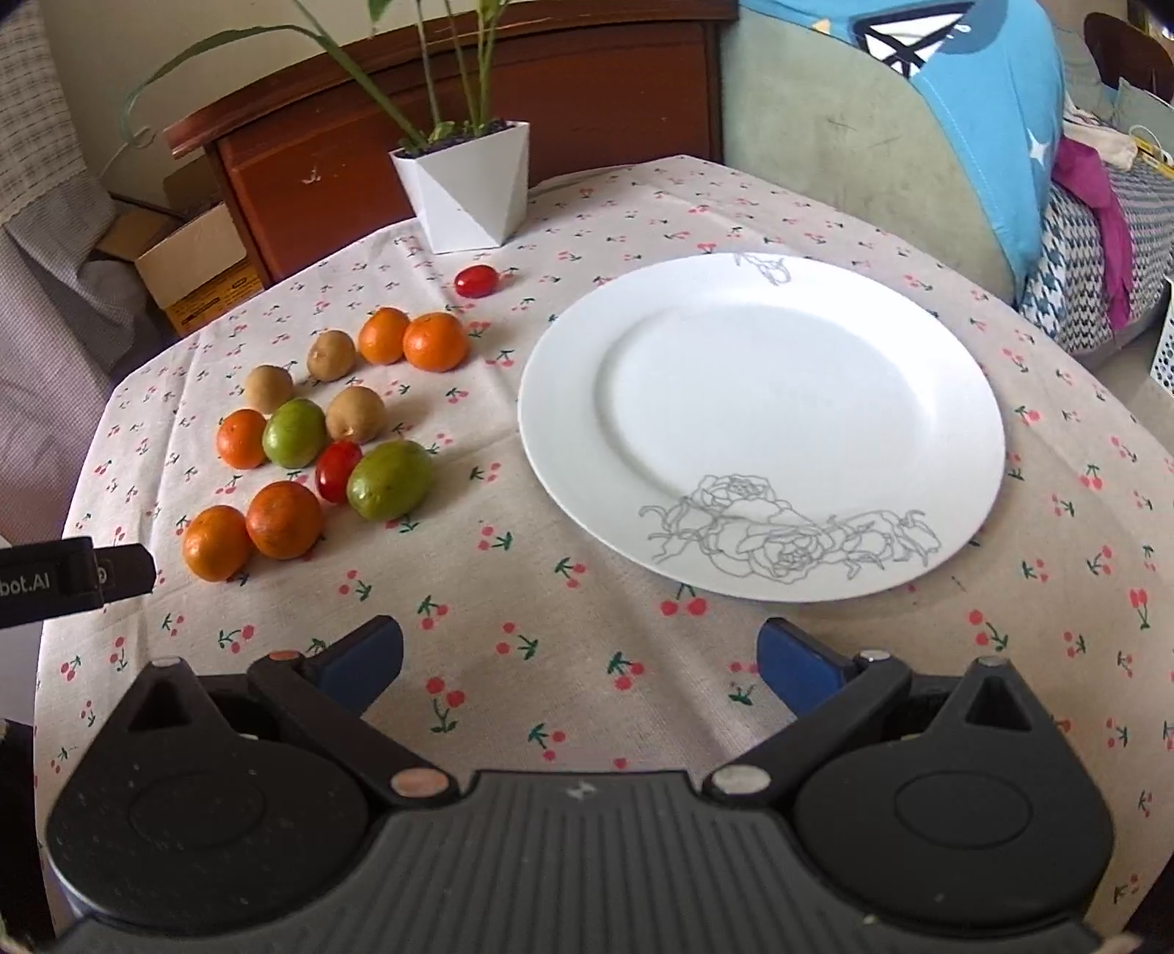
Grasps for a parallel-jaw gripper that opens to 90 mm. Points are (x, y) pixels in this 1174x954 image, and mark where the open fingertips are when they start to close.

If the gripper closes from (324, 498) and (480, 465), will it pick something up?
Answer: No

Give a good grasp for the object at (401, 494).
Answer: [[343, 568], [451, 429]]

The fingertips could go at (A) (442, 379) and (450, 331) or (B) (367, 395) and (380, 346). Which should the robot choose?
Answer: A

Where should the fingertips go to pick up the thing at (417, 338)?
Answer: [[400, 378], [480, 335]]

